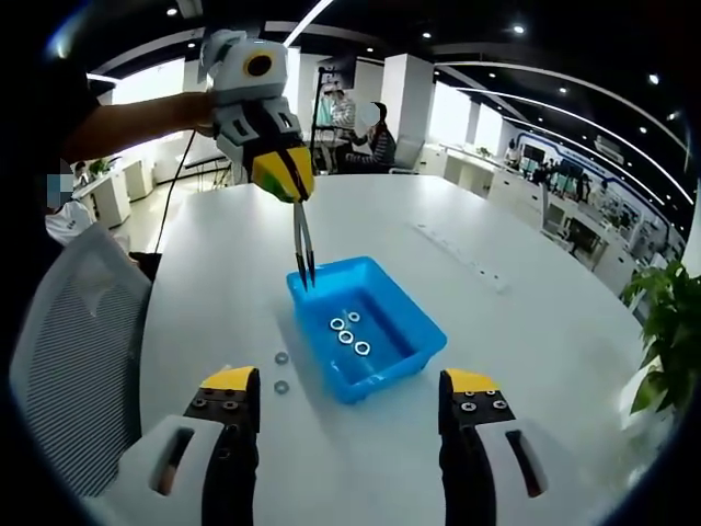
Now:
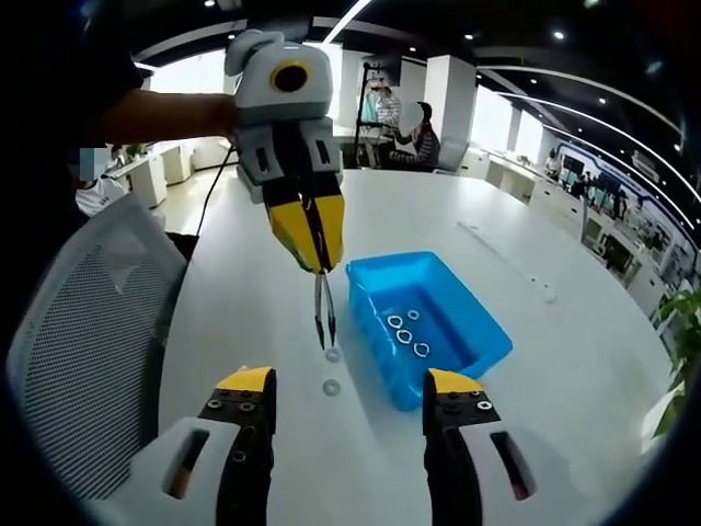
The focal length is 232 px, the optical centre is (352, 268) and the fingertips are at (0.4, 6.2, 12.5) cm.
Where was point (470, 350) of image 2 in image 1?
[410, 345]
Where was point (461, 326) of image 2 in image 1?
[401, 323]
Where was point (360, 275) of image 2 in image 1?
[301, 285]
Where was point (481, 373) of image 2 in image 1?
[422, 365]
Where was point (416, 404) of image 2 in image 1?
[358, 398]
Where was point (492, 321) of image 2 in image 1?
[426, 318]
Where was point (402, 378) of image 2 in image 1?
[344, 375]
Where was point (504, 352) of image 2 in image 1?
[440, 345]
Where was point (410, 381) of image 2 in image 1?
[351, 377]
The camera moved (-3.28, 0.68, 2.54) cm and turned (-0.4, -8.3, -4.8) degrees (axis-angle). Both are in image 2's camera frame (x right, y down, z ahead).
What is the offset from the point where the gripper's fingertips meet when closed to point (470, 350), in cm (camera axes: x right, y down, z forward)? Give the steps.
Same point in image 1: (410, 345)
Lens distortion: too large to triangulate
Estimated depth ~ 22.4 cm
Right of the camera ~ 13.2 cm
Down from the camera ~ 9.2 cm
Offset = (right, down, depth) - fingertips = (13.2, 9.2, 22.4) - (0.4, 6.2, 12.5) = (12.8, 3.0, 9.9) cm
Between the fingers? no
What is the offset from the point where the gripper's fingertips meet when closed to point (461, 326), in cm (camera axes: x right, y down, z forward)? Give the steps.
Same point in image 1: (401, 323)
Lens distortion: too large to triangulate
Estimated depth ~ 24.2 cm
Right of the camera ~ 12.7 cm
Down from the camera ~ 6.7 cm
Offset = (right, down, depth) - fingertips = (12.7, 6.7, 24.2) - (0.4, 6.2, 12.5) = (12.3, 0.5, 11.7) cm
Between the fingers? no
